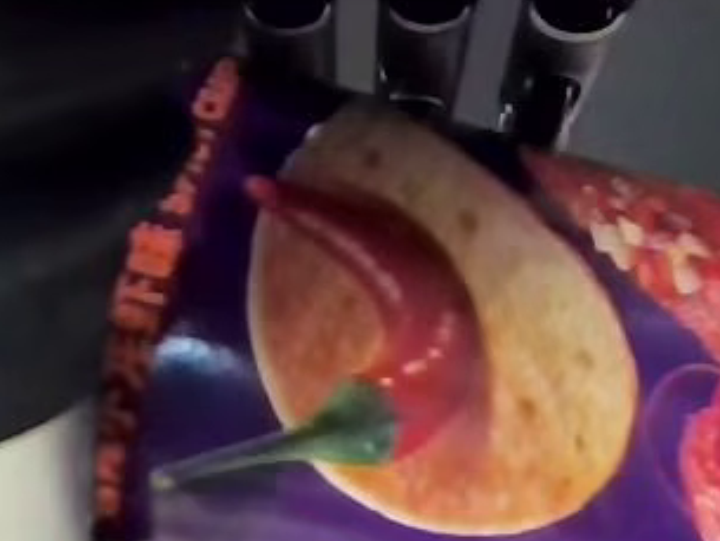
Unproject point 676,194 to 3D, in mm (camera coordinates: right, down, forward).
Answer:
(47, -11, 112)

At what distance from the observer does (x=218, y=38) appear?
5.9 centimetres

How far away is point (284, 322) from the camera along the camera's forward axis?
0.285ft

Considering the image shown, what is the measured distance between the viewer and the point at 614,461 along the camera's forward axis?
0.09 metres

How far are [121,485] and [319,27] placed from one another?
3.46 inches

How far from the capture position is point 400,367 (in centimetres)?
8.9

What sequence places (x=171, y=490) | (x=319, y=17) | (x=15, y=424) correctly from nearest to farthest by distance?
(x=15, y=424) < (x=171, y=490) < (x=319, y=17)

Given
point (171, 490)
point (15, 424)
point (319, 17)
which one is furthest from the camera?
point (319, 17)

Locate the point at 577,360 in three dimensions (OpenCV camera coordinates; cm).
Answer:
(2.8, 1.2, 9.5)

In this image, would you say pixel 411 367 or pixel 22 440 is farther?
pixel 411 367

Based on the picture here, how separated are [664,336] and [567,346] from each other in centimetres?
1.3

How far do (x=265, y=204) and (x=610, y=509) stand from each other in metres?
0.06

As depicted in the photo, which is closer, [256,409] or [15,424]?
[15,424]

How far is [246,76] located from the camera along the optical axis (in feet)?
0.33

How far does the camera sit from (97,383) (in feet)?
0.23

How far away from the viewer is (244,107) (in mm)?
97

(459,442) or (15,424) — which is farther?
(459,442)

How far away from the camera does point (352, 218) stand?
3.72 inches

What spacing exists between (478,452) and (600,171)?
48mm

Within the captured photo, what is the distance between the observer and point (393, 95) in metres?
0.15

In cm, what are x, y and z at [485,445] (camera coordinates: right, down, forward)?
(1.5, 2.1, 8.9)

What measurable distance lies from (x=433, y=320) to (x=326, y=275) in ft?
0.05
